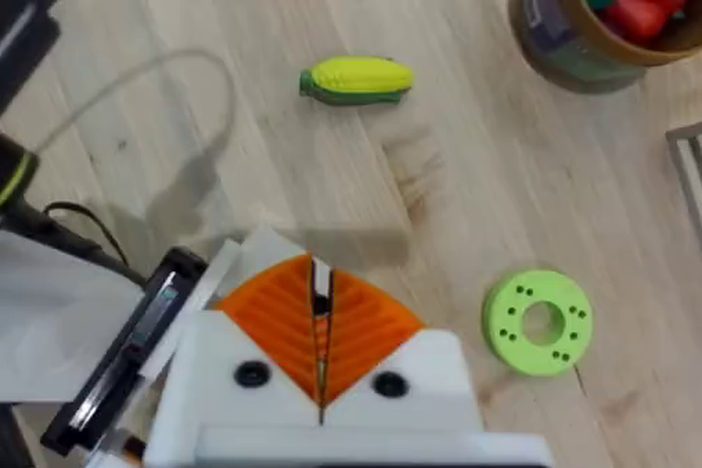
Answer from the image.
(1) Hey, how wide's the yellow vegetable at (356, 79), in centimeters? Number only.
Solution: 3.7
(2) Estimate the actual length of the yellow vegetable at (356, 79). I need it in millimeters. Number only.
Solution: 92
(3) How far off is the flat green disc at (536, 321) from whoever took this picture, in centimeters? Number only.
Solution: 43.5
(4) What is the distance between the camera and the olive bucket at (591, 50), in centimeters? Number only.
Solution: 36.4
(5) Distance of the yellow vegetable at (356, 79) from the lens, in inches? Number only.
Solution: 15.4
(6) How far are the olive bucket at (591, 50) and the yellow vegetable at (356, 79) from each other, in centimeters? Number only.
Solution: 17.0
